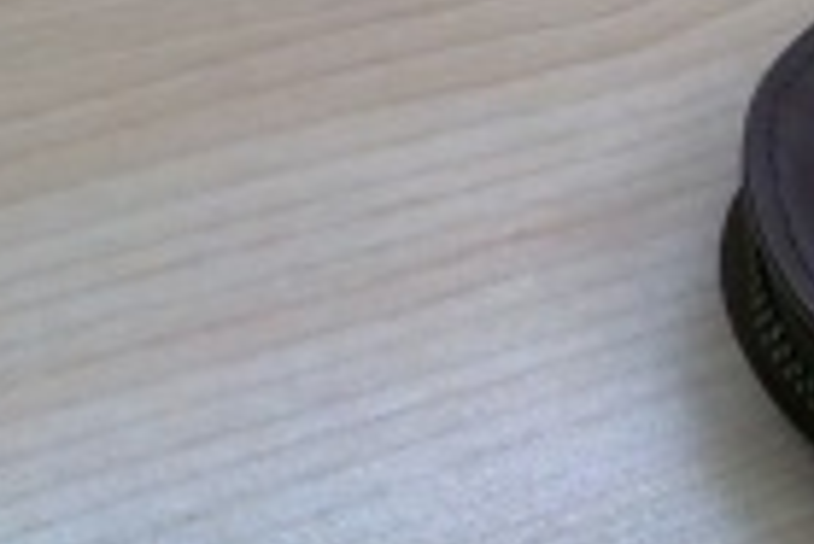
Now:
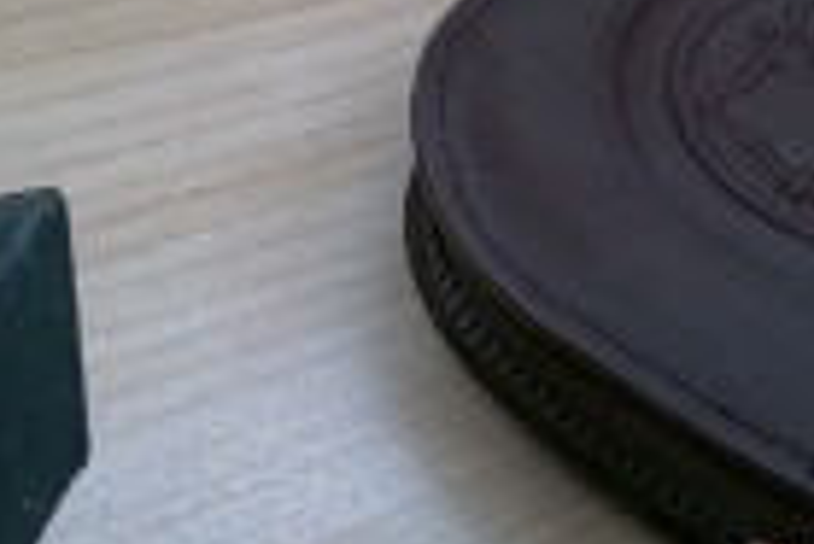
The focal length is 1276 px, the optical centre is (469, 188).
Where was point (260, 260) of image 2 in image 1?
[582, 302]
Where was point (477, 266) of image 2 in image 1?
[810, 316]
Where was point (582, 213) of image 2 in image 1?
out of view
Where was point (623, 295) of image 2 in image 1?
out of view
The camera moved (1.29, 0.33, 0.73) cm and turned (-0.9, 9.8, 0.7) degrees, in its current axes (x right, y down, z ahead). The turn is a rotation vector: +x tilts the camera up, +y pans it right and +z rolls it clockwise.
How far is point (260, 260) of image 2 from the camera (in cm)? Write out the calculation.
Same point in image 1: (582, 302)
Lens distortion: small
Corrected for the turn = (582, 302) rotated by (0.9, -9.8, -0.7) degrees = (364, 282)
Disparity in x = 364 - 260 = 104 px
Pixels from centre = 364 - 469 = -105 px
Depth = (focal length * move right - pixels from centre * move ahead) / disparity = (1276 * 1.29 - (-105) * 0.73) / 104 = (1646.04 - (-76.65)) / 104 = 1722.69 / 104 = 16.6 cm
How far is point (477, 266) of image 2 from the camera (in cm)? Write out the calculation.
Same point in image 1: (810, 316)
Lens distortion: small
Corrected for the turn = (810, 316) rotated by (0.9, -9.8, -0.7) degrees = (585, 289)
Disparity in x = 585 - 477 = 108 px
Pixels from centre = 585 - 469 = 116 px
Depth = (focal length * move right - pixels from centre * move ahead) / disparity = (1276 * 1.29 - 116 * 0.73) / 108 = (1646.04 - 84.68) / 108 = 1561.36 / 108 = 14.5 cm
